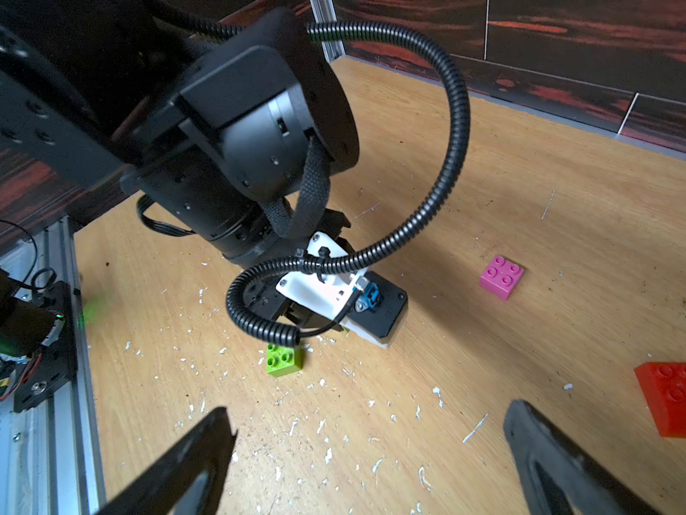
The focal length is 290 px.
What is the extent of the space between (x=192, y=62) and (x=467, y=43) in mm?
502

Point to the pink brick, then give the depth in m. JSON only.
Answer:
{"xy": [500, 276], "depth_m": 0.287}

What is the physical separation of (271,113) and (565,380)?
299 millimetres

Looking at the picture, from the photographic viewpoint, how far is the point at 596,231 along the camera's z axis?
30.3cm

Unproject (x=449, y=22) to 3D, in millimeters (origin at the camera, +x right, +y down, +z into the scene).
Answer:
(185, -377, 482)

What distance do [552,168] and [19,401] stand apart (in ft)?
2.431

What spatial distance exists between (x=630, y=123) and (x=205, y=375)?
626mm

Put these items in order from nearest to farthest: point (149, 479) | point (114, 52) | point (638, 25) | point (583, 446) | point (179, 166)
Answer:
point (149, 479)
point (114, 52)
point (179, 166)
point (583, 446)
point (638, 25)

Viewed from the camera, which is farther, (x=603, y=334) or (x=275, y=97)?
(x=603, y=334)

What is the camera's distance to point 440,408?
10.16 inches

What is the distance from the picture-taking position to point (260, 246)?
20.2 cm

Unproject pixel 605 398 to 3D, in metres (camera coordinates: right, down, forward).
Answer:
(0.218, 0.109, 0.226)

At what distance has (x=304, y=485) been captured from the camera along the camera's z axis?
0.849 ft

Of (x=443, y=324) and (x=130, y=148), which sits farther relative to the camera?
(x=443, y=324)

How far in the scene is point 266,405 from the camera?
12.11 inches

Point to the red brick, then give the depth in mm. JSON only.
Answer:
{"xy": [677, 399], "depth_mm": 195}

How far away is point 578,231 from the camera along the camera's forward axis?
0.309 meters

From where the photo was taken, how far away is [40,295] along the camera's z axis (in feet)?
1.655

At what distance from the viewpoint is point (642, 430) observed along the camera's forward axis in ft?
0.686
